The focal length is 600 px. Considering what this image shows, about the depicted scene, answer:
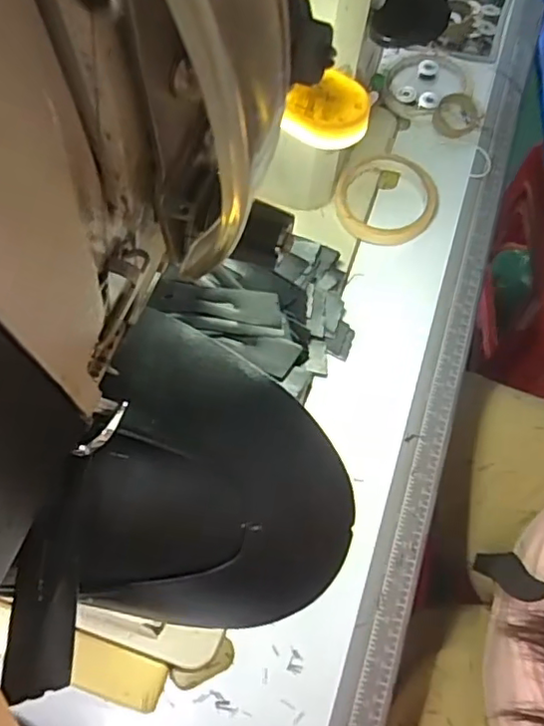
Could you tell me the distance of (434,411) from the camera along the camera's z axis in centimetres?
48.2

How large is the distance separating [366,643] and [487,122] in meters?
0.483

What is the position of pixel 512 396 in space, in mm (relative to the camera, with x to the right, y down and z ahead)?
(246, 32, 612)

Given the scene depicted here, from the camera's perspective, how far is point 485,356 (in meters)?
1.040

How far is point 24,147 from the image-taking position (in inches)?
3.33

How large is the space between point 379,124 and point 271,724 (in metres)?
0.510

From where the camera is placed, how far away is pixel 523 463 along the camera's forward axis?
56.2 centimetres

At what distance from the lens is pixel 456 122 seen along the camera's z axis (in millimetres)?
568

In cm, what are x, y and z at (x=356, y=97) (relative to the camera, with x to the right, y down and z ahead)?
(3.4, -10.8, 23.3)

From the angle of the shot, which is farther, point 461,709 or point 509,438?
point 509,438

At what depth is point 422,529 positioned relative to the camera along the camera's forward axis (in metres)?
0.459

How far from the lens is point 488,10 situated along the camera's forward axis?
627 millimetres

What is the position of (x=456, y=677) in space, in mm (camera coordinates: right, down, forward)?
(155, 259, 525)

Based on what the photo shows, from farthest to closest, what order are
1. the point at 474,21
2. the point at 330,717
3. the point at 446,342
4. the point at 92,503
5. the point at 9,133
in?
the point at 474,21, the point at 446,342, the point at 330,717, the point at 92,503, the point at 9,133

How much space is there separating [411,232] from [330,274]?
0.290 ft

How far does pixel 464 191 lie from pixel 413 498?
0.949 feet

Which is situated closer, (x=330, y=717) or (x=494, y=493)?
(x=330, y=717)

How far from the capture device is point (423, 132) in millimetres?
578

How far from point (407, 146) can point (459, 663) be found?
1.545 feet

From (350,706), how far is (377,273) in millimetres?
378

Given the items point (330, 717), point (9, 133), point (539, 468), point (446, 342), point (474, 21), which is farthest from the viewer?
point (474, 21)

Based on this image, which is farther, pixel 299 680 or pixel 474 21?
pixel 474 21

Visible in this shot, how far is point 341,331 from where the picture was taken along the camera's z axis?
497 mm
